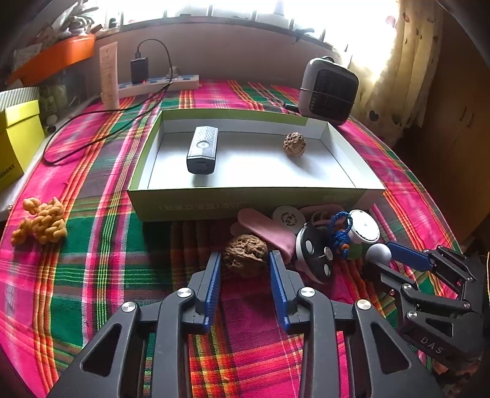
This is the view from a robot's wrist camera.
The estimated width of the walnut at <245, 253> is 0.027 m.
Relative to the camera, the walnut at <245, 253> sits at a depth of 0.113 m.
